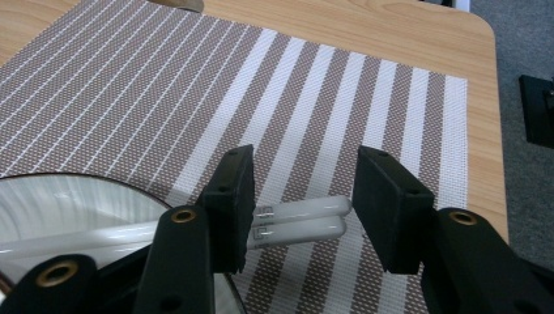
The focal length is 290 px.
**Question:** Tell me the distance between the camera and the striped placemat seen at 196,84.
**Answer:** about 0.187 metres

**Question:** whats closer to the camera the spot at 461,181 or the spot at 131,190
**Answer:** the spot at 131,190

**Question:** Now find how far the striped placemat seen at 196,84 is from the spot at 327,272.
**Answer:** about 0.138 metres

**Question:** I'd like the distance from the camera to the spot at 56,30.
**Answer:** about 0.210 metres

